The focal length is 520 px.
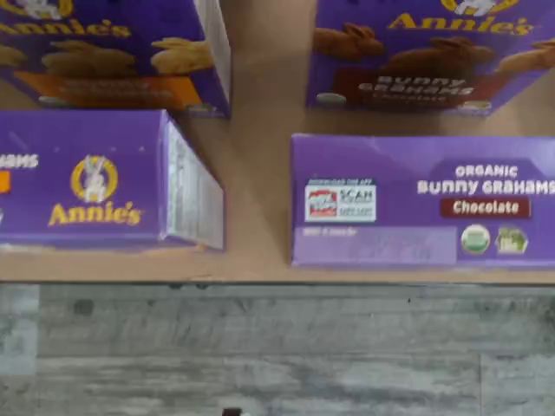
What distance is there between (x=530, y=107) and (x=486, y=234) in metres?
0.26

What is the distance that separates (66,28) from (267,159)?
0.555 ft

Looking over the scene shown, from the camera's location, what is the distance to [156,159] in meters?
0.18

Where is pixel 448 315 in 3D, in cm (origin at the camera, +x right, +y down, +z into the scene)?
(13.9, 8.4, 44.6)

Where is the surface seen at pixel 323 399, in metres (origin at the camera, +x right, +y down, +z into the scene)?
(0.032, 0.152, 0.437)

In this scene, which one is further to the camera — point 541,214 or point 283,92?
point 283,92

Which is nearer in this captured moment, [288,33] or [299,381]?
[288,33]

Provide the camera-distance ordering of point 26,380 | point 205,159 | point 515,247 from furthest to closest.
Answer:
point 26,380
point 205,159
point 515,247

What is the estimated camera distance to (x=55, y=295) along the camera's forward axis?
0.45 meters

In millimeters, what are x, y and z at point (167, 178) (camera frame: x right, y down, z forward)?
(-42, -14, 189)

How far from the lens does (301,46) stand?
0.40 m

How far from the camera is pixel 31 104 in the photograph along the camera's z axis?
39.0 centimetres

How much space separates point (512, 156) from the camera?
0.18 m

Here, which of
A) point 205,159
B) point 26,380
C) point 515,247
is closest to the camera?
point 515,247

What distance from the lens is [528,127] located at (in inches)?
15.44

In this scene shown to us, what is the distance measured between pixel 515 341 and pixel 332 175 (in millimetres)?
336

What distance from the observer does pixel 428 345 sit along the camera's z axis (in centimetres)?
44.3

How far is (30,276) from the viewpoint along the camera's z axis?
0.38m

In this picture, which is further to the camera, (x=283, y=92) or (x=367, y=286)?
(x=367, y=286)

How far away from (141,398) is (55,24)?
1.002 ft

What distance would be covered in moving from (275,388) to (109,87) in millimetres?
270

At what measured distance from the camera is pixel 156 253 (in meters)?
0.38

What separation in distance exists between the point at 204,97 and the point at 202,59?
0.190 ft
